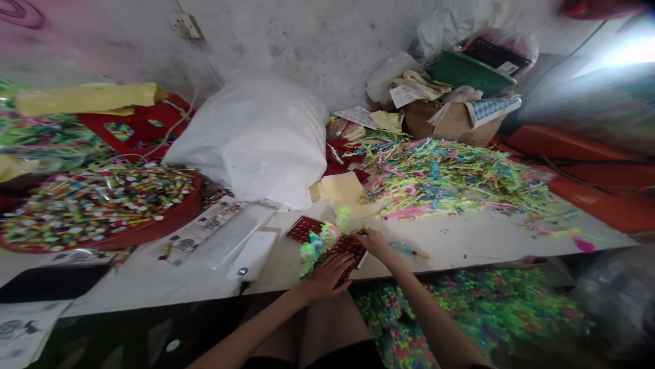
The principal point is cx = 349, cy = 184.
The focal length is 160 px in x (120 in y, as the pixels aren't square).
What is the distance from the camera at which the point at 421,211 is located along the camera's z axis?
0.582 m

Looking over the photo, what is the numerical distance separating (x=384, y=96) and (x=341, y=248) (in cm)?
104.1

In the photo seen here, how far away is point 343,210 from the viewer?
375 millimetres

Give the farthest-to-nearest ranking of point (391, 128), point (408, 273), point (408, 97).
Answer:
point (391, 128) → point (408, 97) → point (408, 273)

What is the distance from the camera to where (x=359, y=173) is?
0.762 metres

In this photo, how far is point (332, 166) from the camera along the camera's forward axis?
77.5 cm

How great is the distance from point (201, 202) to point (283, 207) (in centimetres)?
28.8

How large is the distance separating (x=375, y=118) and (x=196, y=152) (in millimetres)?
891

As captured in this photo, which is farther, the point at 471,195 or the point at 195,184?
the point at 471,195

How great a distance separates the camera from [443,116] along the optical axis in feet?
2.293

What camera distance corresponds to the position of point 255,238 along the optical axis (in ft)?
1.474

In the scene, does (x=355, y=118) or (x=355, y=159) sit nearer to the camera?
(x=355, y=159)

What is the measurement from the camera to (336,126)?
40.60 inches

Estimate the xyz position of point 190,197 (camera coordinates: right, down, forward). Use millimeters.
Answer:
(-439, 46, 445)

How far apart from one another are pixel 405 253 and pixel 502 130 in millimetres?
1339

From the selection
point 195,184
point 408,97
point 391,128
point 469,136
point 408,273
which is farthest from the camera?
point 391,128

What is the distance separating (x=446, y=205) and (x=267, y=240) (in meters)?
0.618

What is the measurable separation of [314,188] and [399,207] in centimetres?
35.1

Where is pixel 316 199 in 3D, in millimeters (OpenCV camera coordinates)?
(-125, 75, 618)

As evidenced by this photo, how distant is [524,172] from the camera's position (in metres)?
0.705

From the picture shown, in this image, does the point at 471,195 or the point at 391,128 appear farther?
the point at 391,128

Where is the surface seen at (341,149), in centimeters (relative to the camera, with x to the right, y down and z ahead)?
(-3.7, -23.2, 81.2)

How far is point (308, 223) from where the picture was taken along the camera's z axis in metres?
0.528
